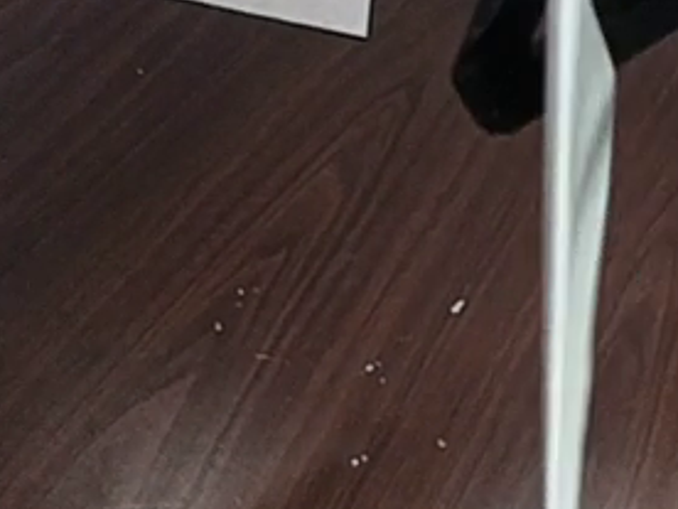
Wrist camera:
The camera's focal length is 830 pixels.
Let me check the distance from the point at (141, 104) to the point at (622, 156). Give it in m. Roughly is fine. 0.30 metres.
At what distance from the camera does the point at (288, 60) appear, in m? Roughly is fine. 0.49 metres.
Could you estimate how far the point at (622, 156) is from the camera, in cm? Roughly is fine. 51 centimetres.
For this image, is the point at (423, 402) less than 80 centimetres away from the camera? Yes.
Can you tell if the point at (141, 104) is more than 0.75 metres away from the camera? No.
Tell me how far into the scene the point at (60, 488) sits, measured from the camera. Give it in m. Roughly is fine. 0.34 metres.
